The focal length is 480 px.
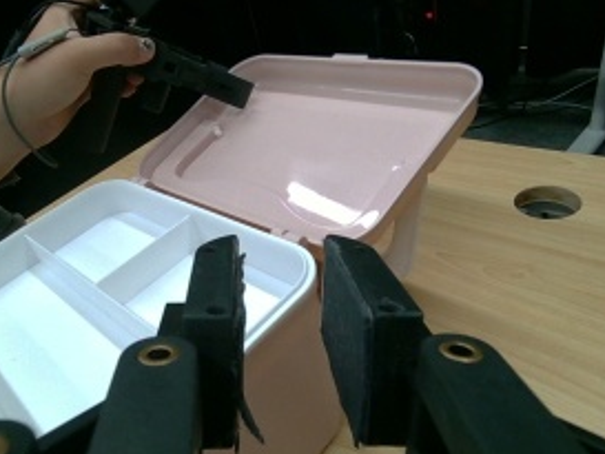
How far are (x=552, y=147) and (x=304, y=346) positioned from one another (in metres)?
1.679

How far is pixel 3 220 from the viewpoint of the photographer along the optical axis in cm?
34.5

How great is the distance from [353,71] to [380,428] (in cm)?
33.7

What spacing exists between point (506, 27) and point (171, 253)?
190.9cm

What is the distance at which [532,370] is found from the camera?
1.036ft

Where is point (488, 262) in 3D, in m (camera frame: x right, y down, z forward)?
(0.145, 0.028, 0.399)

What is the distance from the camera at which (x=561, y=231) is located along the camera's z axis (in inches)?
16.22

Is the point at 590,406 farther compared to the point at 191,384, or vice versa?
the point at 590,406

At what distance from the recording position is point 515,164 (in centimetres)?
49.9

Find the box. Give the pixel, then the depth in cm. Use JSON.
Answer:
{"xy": [284, 264], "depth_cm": 25.3}

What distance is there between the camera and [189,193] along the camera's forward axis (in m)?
0.361

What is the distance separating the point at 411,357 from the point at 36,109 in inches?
13.36

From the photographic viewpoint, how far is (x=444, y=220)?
0.451 meters

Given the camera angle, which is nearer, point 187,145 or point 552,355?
point 552,355

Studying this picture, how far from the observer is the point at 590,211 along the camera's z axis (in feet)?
1.395

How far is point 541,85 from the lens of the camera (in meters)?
2.016

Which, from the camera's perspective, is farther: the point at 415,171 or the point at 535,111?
the point at 535,111

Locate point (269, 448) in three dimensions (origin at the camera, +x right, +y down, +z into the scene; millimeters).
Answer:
(-17, 112, 239)
